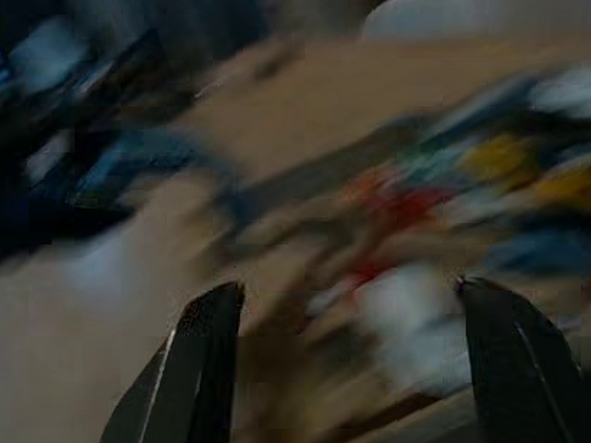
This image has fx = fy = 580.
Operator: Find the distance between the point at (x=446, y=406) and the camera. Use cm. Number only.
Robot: 21.3
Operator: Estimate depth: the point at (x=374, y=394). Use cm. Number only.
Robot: 25.0
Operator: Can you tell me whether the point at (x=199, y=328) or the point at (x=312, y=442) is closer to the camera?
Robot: point at (x=199, y=328)
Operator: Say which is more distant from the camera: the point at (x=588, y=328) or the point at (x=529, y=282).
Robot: point at (x=529, y=282)
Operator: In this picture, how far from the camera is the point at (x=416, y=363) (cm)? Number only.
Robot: 25.3
